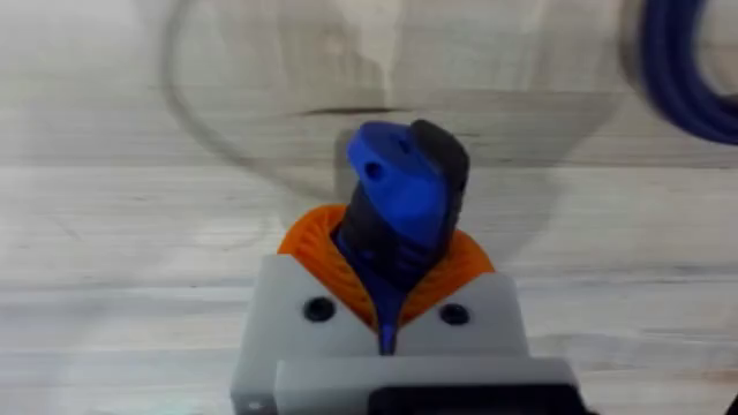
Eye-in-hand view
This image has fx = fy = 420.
distance from the spot at pixel [610, 270] to the spot at pixel [187, 227]?
1: 0.291 meters
2: 0.598 meters
1

distance camera the spot at pixel [717, 304]
1: 0.807 meters
2: 0.325 meters
3: 1.271 meters
4: 0.512 meters
2

Find the depth of the spot at pixel [187, 227].
1: 0.265 meters
2: 0.150 meters
1

